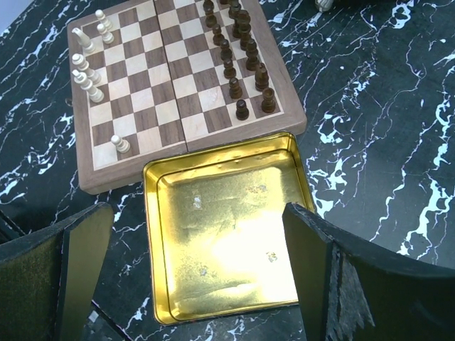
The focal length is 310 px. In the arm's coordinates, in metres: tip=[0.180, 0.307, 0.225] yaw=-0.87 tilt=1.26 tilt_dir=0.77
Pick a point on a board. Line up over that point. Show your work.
Board: pixel (166, 106)
Spot straight below the gripper: (244, 258)
Offset right in the image ≈ -0.088 m
Offset up in the image ≈ 0.188 m
Image right, in the arm's axes = (cos(yaw), sin(yaw)) = (cos(-0.87), sin(-0.87)) = (0.645, -0.764)
Image up, in the arm's axes = (-sin(yaw), cos(yaw)) = (0.764, 0.645)
Move = offset right · image right + offset up · image up = -0.088 · (0.645, -0.764) + 0.188 · (0.764, 0.645) = (0.087, 0.188) m
Goal = tip + move = (0.180, 0.307) + (0.087, 0.188) = (0.267, 0.495) m
Length of the move = √(0.087² + 0.188²) = 0.207 m
Lined up before the move (within 0.02 m)? 0.207 ≥ 0.02, so no
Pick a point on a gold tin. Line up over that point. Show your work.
Gold tin: pixel (220, 190)
Spot straight below the gripper: (244, 258)
Offset right in the image ≈ -0.024 m
Offset up in the image ≈ 0.079 m
Image right, in the arm's axes = (cos(yaw), sin(yaw)) = (cos(-0.87), sin(-0.87)) = (0.645, -0.764)
Image up, in the arm's axes = (-sin(yaw), cos(yaw)) = (0.764, 0.645)
Move = offset right · image right + offset up · image up = -0.024 · (0.645, -0.764) + 0.079 · (0.764, 0.645) = (0.045, 0.069) m
Goal = tip + move = (0.180, 0.307) + (0.045, 0.069) = (0.225, 0.376) m
Length of the move = √(0.045² + 0.069²) = 0.082 m
Lined up before the move (within 0.02 m)? 0.082 ≥ 0.02, so no
